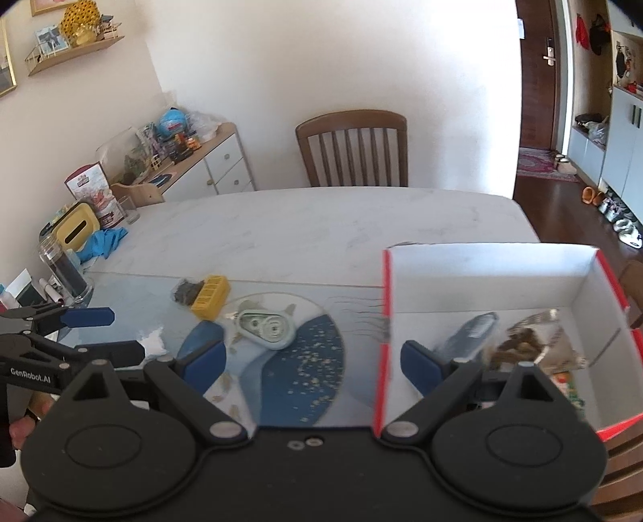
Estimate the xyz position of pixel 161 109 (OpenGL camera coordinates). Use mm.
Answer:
(-784, 840, -1196)

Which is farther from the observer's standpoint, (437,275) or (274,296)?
(274,296)

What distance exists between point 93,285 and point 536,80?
337.9 cm

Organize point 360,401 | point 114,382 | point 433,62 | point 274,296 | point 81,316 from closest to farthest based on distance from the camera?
point 114,382
point 81,316
point 360,401
point 274,296
point 433,62

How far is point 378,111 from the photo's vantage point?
3.383ft

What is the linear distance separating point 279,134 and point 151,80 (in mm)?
743

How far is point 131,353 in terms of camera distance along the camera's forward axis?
193 mm

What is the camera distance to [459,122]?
3.394ft

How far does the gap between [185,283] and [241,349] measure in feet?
0.604

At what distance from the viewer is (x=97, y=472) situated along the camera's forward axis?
3.5cm

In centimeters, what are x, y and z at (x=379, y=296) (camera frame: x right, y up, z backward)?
(8.9, -3.1, -41.6)

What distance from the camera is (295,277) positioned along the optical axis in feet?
1.567

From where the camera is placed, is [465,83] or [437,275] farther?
[465,83]

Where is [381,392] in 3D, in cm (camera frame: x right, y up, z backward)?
(4.7, -8.6, -20.4)

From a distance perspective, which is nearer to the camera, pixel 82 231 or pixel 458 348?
pixel 458 348

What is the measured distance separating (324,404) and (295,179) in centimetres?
127.6

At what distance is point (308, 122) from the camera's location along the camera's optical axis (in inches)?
43.44

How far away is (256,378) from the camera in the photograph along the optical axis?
35.7 centimetres

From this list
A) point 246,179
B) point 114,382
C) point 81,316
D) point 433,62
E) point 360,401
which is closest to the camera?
point 114,382

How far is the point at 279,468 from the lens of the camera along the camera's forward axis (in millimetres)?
46

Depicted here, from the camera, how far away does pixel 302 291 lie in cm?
45.5

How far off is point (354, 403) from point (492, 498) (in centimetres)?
29.7

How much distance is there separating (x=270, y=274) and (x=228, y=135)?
3.359 feet
